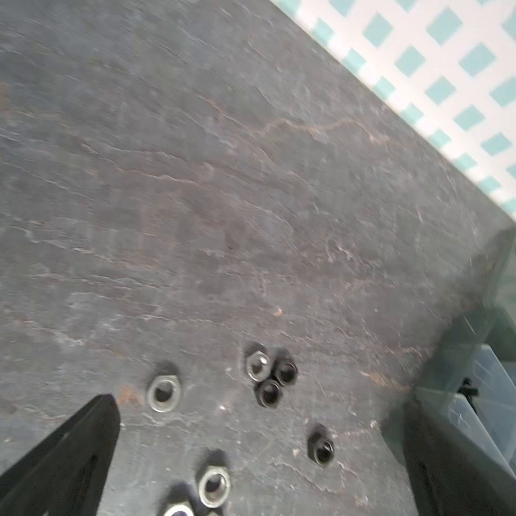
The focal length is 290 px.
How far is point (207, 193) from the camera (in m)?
0.279
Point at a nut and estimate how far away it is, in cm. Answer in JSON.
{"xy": [163, 394], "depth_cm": 22.3}
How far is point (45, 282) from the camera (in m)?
0.213
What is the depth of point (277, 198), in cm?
30.8
